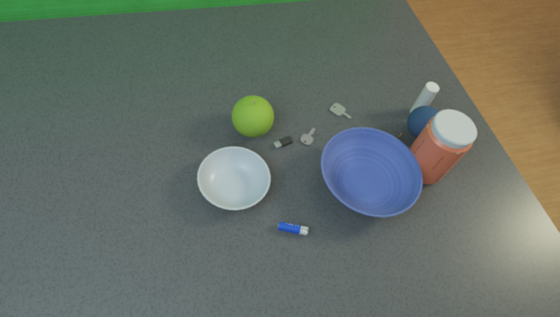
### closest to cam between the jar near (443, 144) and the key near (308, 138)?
jar

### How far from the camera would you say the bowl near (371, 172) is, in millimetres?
767

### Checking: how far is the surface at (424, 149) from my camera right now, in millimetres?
707

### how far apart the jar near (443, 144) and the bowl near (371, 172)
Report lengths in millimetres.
144

